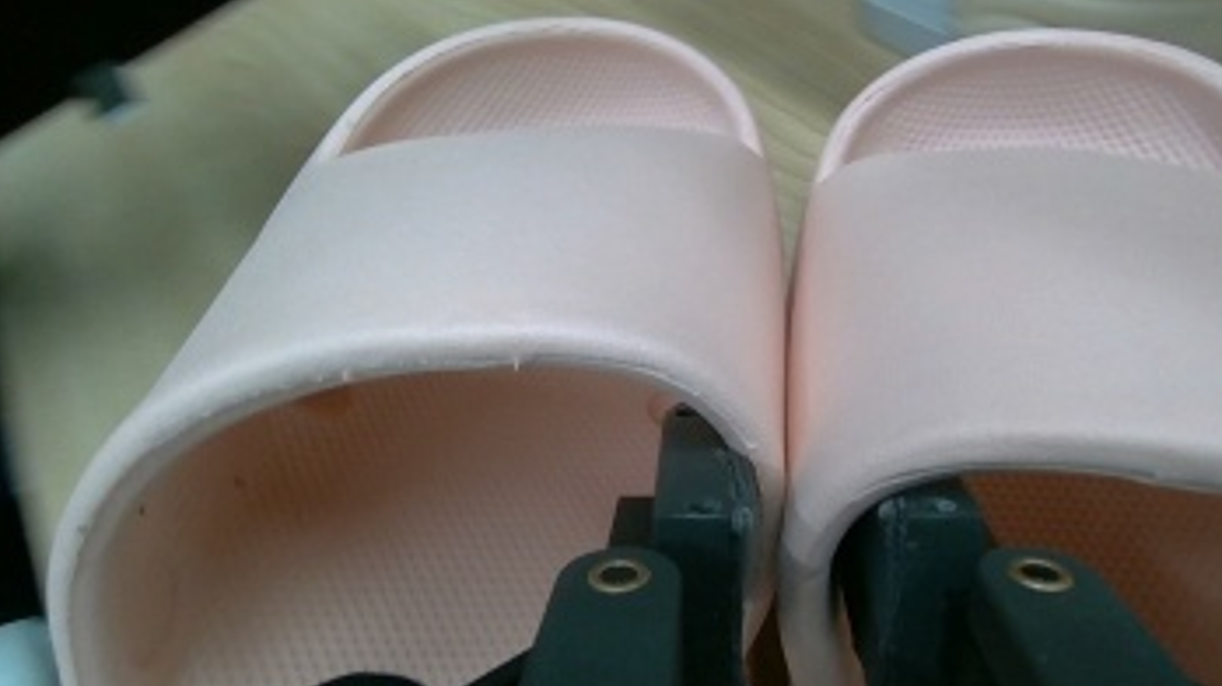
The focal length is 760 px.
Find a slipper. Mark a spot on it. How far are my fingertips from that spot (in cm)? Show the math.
Where the fingertips would meet: pixel (783, 474), depth: about 11.2 cm
Slipper: pixel (505, 285), depth: about 8.3 cm
Forward = object depth - fingertip depth = 8.3 - 11.2 = -2.9 cm
Right of the fingertips: about -3.2 cm
Down from the fingertips: about -2.3 cm
Distance = sqrt(forward^2 + right^2 + down^2) = sqrt((-2.9)^2 + (-3.2)^2 + (-2.3)^2) = 4.9 cm
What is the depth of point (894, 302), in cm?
9.0
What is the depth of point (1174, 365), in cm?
7.2
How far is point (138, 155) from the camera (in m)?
0.32
